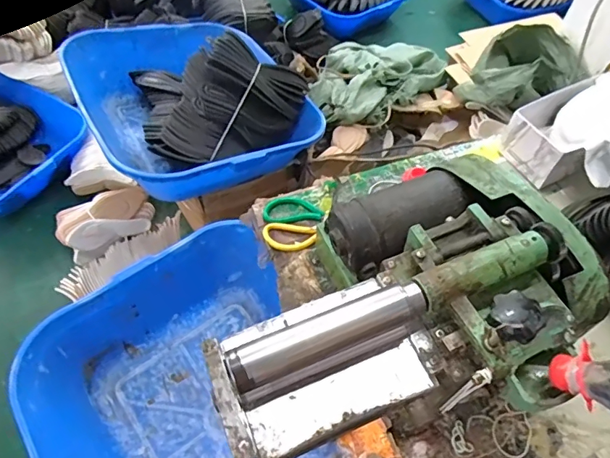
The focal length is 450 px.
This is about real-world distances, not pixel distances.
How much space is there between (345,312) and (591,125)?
0.68m

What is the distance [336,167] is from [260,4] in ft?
3.63

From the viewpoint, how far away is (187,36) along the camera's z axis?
1.36 m

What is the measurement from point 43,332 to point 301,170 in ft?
2.20

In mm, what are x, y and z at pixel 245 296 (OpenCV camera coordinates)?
(-130, 148, 1003)

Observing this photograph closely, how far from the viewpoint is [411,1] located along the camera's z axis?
2.38 meters

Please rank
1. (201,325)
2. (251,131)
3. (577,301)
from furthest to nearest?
(251,131) → (201,325) → (577,301)

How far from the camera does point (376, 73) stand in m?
1.42

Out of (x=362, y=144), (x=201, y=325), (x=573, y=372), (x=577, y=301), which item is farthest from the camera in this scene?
(x=362, y=144)

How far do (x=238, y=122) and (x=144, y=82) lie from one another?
347mm

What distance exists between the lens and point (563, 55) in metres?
1.20

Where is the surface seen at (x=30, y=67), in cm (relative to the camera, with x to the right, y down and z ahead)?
(-101.0, -59.5, 167.1)

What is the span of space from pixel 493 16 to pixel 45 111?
2.07 meters

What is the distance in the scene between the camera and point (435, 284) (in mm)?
404

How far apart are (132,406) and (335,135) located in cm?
87.2

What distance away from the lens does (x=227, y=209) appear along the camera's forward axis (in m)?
1.17

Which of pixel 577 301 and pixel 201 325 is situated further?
pixel 201 325

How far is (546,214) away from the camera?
0.49 m

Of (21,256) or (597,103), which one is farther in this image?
(21,256)

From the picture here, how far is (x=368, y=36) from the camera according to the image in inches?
92.72

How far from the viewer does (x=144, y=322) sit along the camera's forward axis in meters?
0.92

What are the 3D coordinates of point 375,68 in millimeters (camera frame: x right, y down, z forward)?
(227, -515, 1460)

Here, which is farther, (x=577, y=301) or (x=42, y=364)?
(x=42, y=364)
